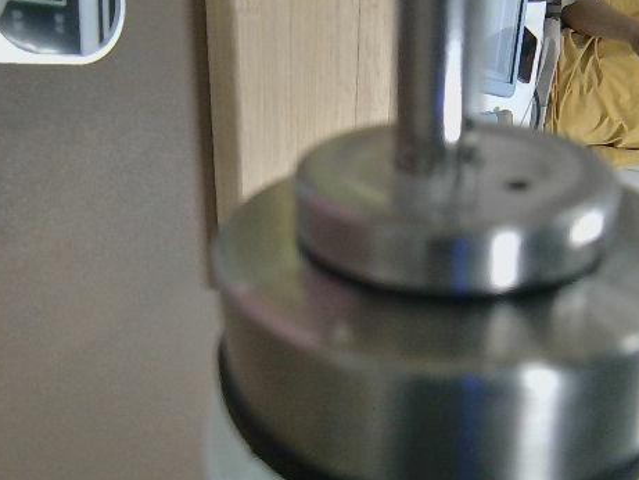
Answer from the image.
- Is the distance from the camera to point (570, 74) smaller than the distance from the camera to point (470, 470)? (yes/no)
= no
- Does the gap between the lens and point (618, 129) exceed 1 m? (yes/no)
= yes
- how about point (609, 76), is it farther than 0.8 m from the camera
(yes/no)
= yes
- Distance, point (83, 440) to point (618, 129) in metres? Digits only.
= 1.859
- how far away is point (470, 470) from point (570, 74)
Give it in metres. Digits only.
= 1.758
- Let me check the distance from point (96, 271) to point (140, 74). Give it in metres. Digits only.
= 0.082
- Estimate depth: point (140, 74). Give it in metres. Digits only.
= 0.266
- Can you tell how far point (96, 271) is from the camera in metres? Digits only.
= 0.267
